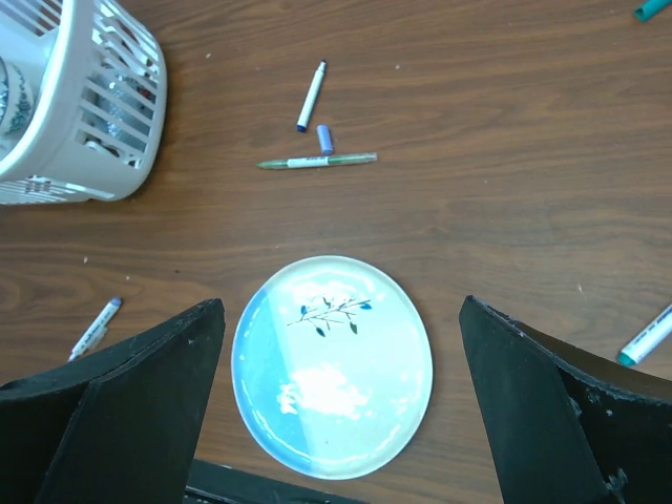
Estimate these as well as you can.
The correct sideways move for the gripper to line up with the blue cap located at x=322, y=130 is to the left.
Increasing the gripper's distance from the thin green pen located at x=295, y=163 requires a lateral move to the right.
